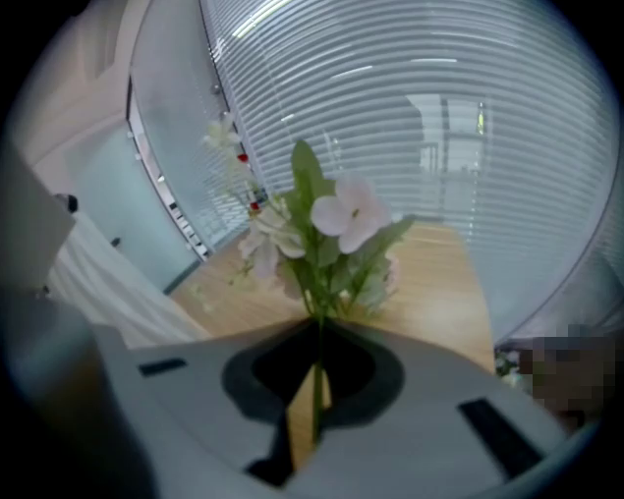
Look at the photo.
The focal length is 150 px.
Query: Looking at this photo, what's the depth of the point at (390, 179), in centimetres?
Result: The camera is 27.6 cm from the point at (390, 179).
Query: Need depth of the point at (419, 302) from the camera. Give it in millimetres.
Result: 150 mm.
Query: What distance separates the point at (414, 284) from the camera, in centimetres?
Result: The point at (414, 284) sits about 17.1 cm away.
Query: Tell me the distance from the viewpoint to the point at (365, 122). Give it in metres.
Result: The camera is 0.228 m from the point at (365, 122).
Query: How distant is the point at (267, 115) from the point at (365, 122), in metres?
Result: I get 0.255 m.
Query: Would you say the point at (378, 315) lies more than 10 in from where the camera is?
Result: no
